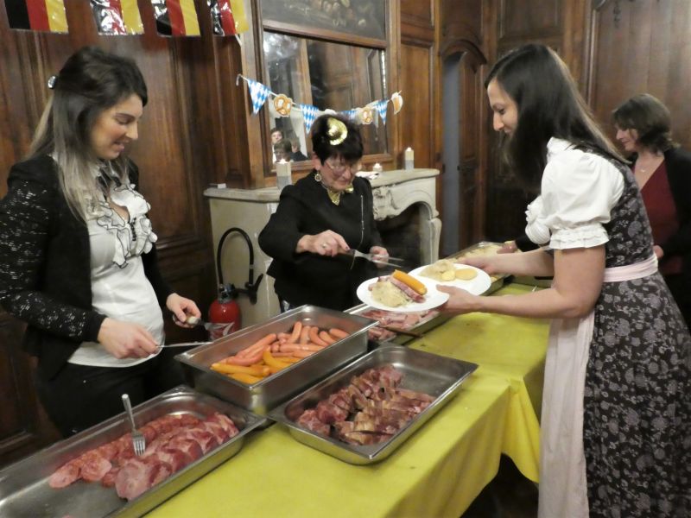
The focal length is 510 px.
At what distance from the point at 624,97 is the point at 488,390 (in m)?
4.48

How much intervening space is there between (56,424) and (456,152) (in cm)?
481

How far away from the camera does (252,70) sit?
2.98m

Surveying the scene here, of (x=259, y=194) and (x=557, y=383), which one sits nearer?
(x=557, y=383)

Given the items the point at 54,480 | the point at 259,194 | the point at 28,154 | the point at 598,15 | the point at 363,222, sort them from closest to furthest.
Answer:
the point at 54,480, the point at 28,154, the point at 363,222, the point at 259,194, the point at 598,15

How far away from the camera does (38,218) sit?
4.03 feet

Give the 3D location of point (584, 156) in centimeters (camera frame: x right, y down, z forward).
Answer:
(55, -24, 118)

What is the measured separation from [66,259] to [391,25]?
3.43 m

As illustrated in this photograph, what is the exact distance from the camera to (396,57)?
4.07m

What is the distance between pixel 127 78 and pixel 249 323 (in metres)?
2.06

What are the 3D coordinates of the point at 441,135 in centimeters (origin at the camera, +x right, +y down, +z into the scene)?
(92, -117, 486)

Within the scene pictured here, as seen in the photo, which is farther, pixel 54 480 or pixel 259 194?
pixel 259 194

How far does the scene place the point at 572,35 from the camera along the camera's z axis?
4.91m

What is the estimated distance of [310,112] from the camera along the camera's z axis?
3.37 m

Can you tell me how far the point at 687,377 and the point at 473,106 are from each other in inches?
183

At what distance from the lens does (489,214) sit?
19.1ft

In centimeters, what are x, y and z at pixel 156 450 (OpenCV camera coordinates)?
(-40, 41, 108)

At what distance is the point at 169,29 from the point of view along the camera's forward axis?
265 cm

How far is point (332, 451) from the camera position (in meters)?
1.11

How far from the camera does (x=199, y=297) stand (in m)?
3.25

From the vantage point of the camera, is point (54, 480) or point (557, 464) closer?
point (54, 480)

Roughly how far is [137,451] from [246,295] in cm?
205

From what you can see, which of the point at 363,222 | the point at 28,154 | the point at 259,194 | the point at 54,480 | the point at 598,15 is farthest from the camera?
the point at 598,15
